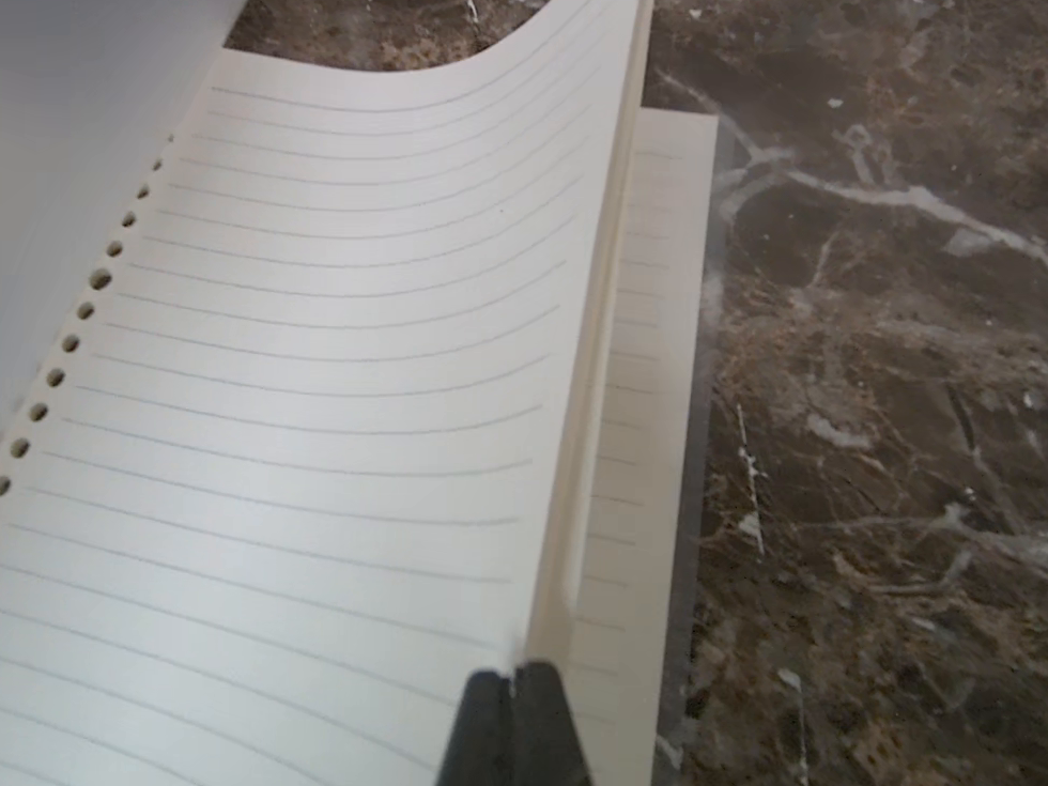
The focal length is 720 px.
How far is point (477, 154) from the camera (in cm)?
22.1
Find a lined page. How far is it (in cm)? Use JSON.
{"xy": [647, 400], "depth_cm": 18.7}
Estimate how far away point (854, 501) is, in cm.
17.6
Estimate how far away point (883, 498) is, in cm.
17.6
